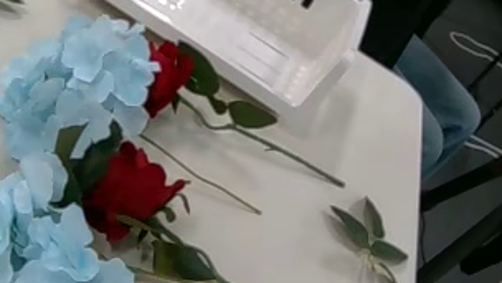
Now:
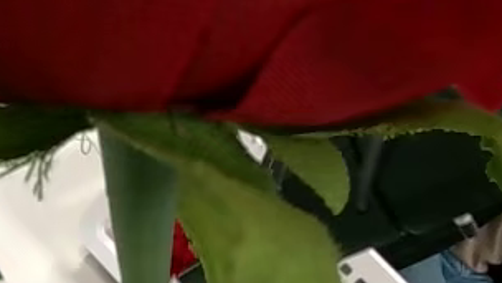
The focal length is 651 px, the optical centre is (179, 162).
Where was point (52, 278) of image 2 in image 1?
[60, 7]
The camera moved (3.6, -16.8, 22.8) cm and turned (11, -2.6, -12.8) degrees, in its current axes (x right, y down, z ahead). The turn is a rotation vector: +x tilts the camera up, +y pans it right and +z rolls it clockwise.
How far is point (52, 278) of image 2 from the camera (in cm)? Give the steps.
In image 1: (60, 7)
Lens distortion: small
With the camera's turn undone = (60, 7) rotated by (-11, 2.6, 12.8) degrees = (115, 116)
Shift in y = 116 - 278 = -162 px
Pixels from centre = 116 - 162 = -46 px
Depth = (focal length * move down - pixels from centre * move ahead) / shift = (651 * (-16.8) - (-46) * 22.8) / (-162) = (-10936.8 - (-1048.8)) / (-162) = -9888 / (-162) = 61.0 cm
